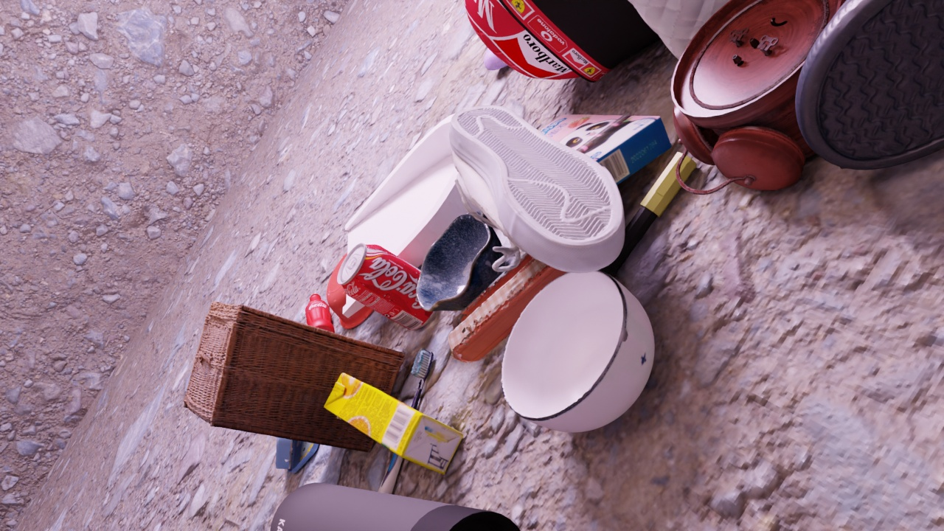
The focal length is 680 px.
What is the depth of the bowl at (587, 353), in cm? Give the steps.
Edges: (578, 273), (578, 432)
Physical size across the view ≈ 11.1 cm
Size in the image = 432 − 273 = 159 px
Depth = focal length × physical size ÷ size in the image = 680 × 11.1 ÷ 159 = 47.5 cm
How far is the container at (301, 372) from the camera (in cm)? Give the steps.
Edges: (200, 338), (390, 393)
Physical size across the view ≈ 20.6 cm
Size in the image = √((390 − 200)² + (393 − 338)²) = 198 px
Depth = focal length × physical size ÷ size in the image = 680 × 20.6 ÷ 198 = 70.7 cm
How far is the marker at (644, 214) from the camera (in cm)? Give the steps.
Edges: (688, 157), (605, 272)
Physical size across the view ≈ 11.2 cm
Size in the image = √((688 − 605)² + (272 − 157)²) = 142 px
Depth = focal length × physical size ÷ size in the image = 680 × 11.2 ÷ 142 = 53.6 cm
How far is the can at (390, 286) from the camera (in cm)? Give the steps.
Edges: (342, 261), (432, 314)
Physical size across the view ≈ 11.5 cm
Size in the image = √((432 − 342)² + (314 − 261)²) = 104 px
Depth = focal length × physical size ÷ size in the image = 680 × 11.5 ÷ 104 = 75.2 cm
